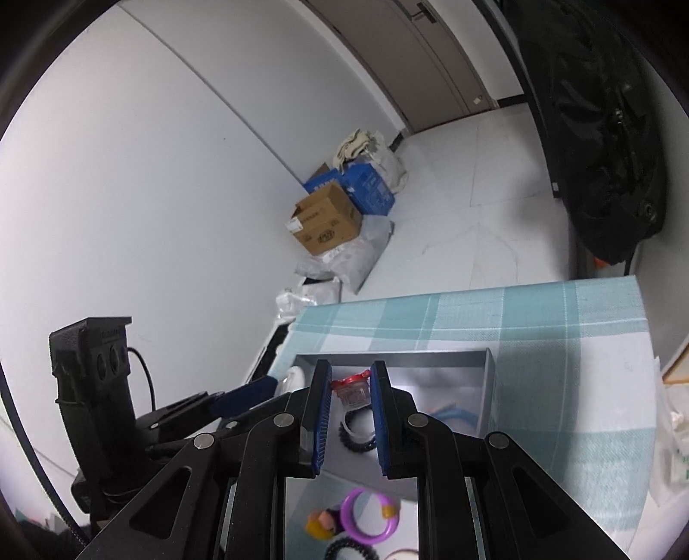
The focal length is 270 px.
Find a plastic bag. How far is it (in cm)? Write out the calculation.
Position in the image: (290, 302)
Edges: (278, 308), (341, 292)
Span in the image = √((341 - 278)² + (308 - 292)²) = 65 px
Actual span ≈ 28.4 cm
Depth = focal length · actual span / span in the image = 270 · 28.4 / 65 = 118.0 cm
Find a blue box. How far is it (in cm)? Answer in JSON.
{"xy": [362, 183], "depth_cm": 120.5}
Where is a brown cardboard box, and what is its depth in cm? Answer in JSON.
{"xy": [324, 220], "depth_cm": 107.7}
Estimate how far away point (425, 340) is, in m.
0.252
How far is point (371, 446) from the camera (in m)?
0.203
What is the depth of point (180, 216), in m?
0.836
